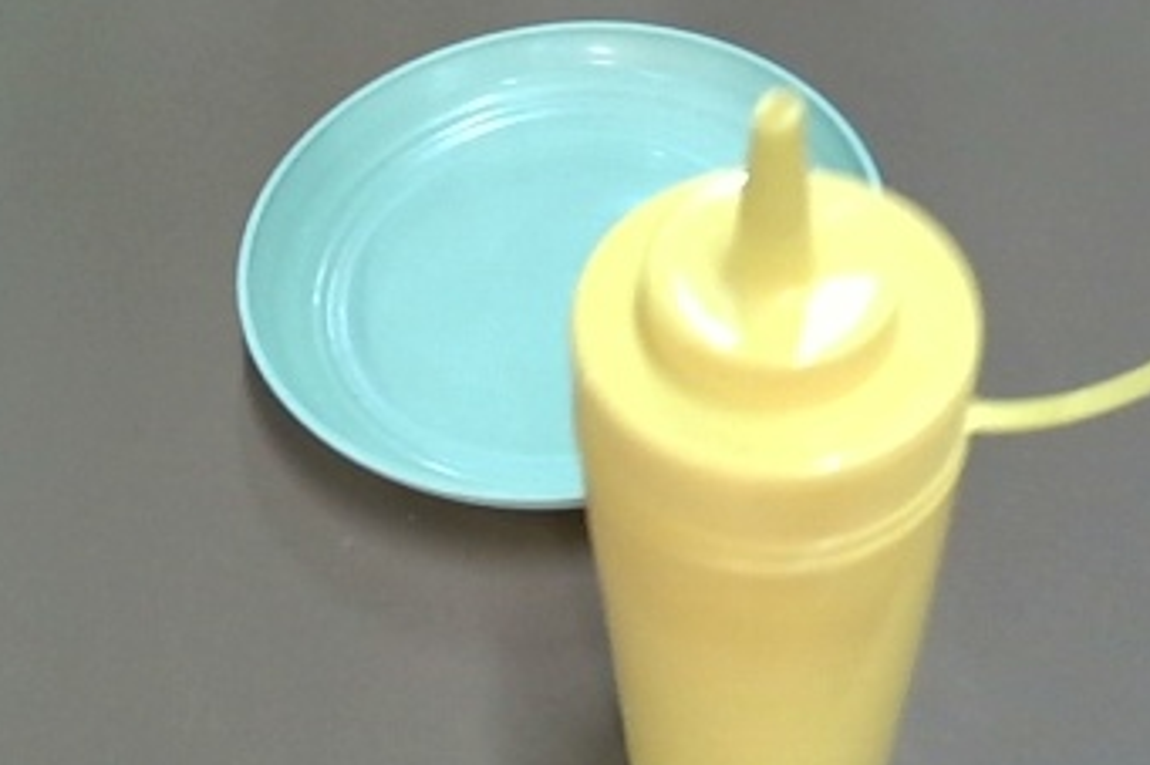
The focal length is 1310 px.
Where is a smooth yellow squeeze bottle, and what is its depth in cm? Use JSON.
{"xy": [777, 318], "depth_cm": 18.0}
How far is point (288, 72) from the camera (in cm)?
49.8
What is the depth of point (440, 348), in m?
0.40
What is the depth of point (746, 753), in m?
0.25
